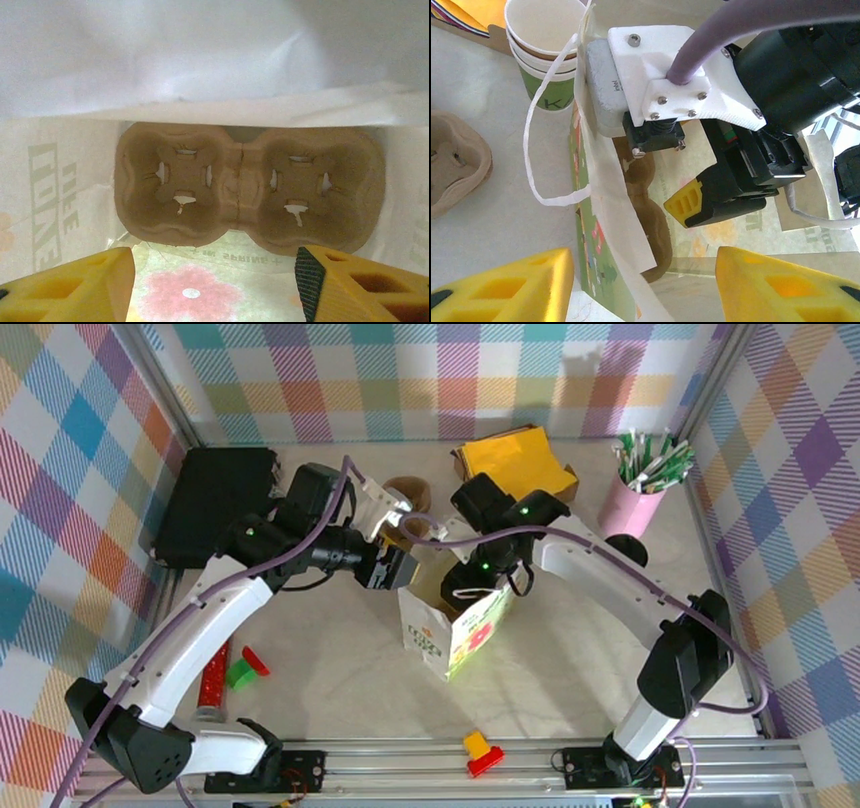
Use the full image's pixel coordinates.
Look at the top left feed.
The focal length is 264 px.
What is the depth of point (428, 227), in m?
0.149
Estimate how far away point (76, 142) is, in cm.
16.9
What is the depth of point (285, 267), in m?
0.214
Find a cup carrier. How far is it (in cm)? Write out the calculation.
Position in the image: (248, 184)
Edge pixels: (114, 186), (384, 193)
Size in the image = √((384 - 114)² + (193 - 186)²) = 270 px
Real size ≈ 21.5 cm
Distance = focal length × real size / size in the image = 264 × 21.5 / 270 = 21.0 cm
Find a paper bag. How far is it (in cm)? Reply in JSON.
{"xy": [46, 194], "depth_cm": 14.7}
